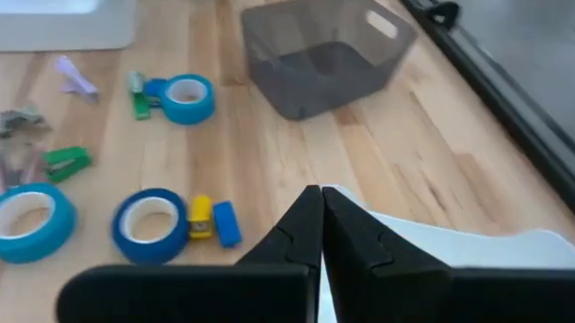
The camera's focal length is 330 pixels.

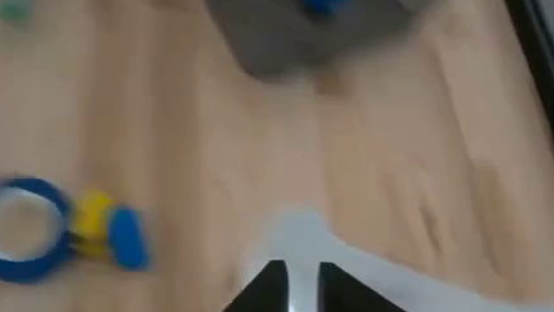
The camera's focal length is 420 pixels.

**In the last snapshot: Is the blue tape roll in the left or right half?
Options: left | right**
left

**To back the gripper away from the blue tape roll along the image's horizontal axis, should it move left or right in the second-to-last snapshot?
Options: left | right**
right

